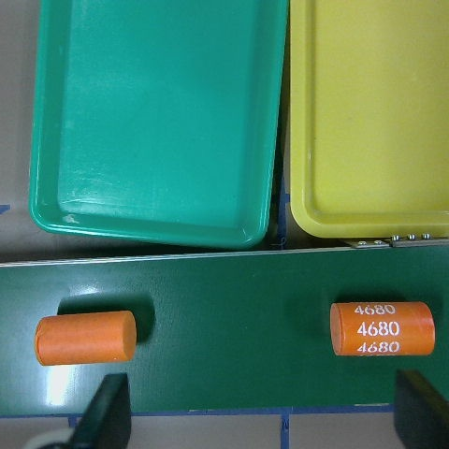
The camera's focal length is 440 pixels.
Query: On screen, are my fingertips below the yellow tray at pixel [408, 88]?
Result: Yes.
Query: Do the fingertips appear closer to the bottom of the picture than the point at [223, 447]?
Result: No.
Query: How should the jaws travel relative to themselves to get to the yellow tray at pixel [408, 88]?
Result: 178 mm to the right, 167 mm up and 317 mm forward.
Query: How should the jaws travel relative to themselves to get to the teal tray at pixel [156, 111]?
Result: 88 mm to the left, 144 mm up and 325 mm forward.
